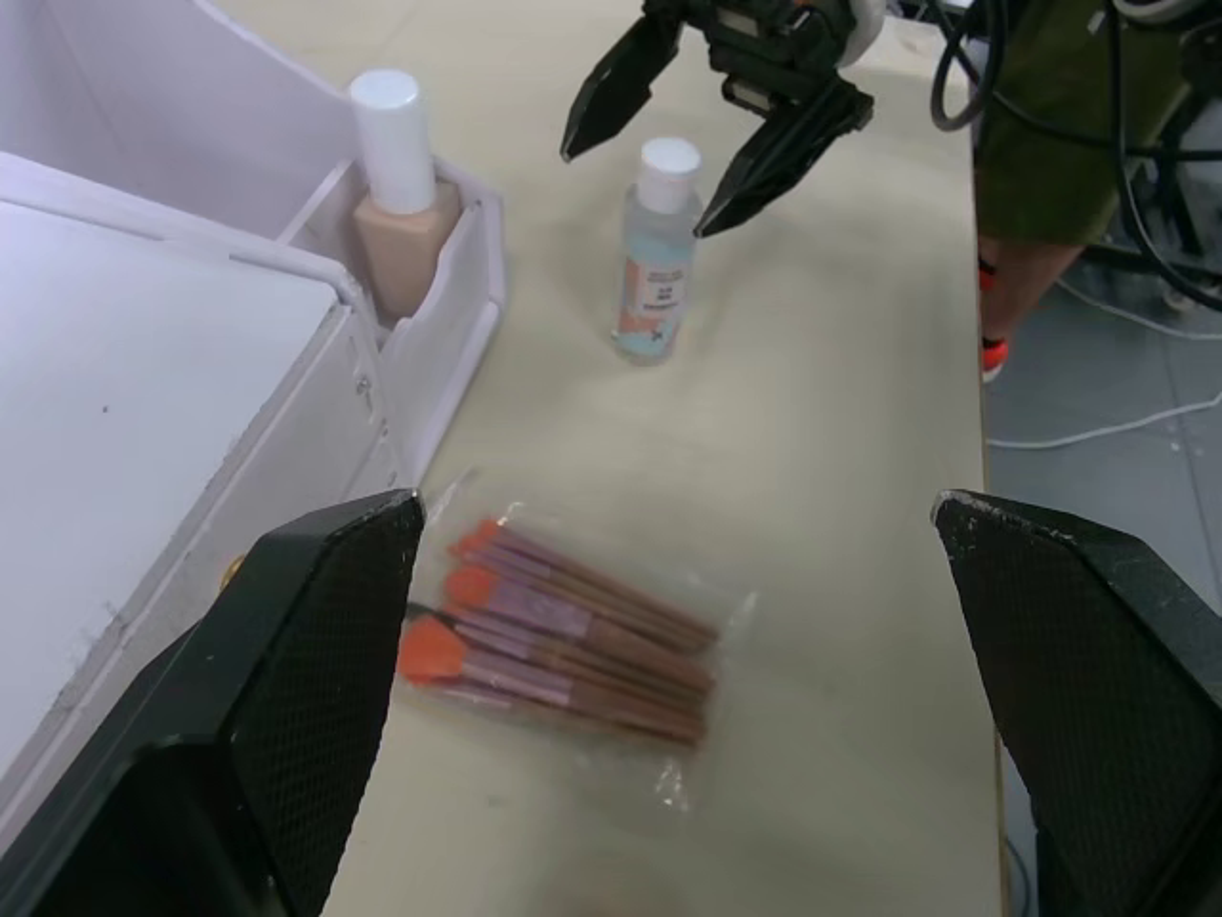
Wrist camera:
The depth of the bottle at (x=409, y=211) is eleven inches.
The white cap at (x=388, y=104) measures one inch across.
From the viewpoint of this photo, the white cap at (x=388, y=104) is ten inches away.
